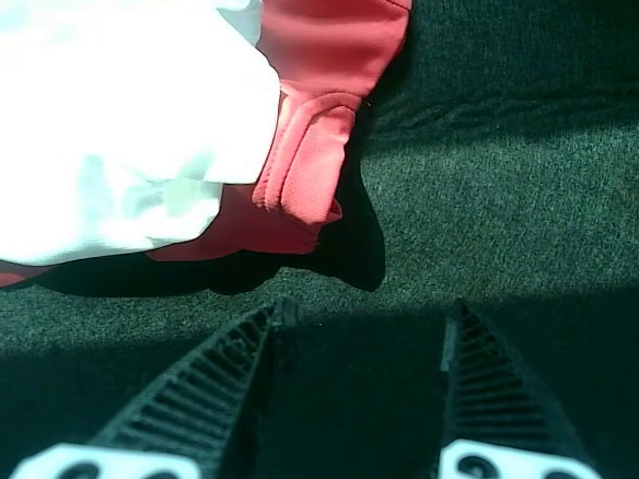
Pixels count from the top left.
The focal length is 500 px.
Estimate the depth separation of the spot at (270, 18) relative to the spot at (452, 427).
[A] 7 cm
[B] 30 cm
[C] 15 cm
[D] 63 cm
C
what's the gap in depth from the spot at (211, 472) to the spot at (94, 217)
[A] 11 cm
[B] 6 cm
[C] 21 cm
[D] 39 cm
A
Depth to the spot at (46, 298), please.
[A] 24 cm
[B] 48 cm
A
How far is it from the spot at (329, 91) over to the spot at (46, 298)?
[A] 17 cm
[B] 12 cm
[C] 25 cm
A
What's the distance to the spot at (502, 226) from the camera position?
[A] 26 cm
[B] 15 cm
A
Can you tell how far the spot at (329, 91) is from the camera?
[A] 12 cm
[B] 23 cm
B
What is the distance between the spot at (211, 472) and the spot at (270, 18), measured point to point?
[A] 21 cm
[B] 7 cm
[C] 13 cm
A
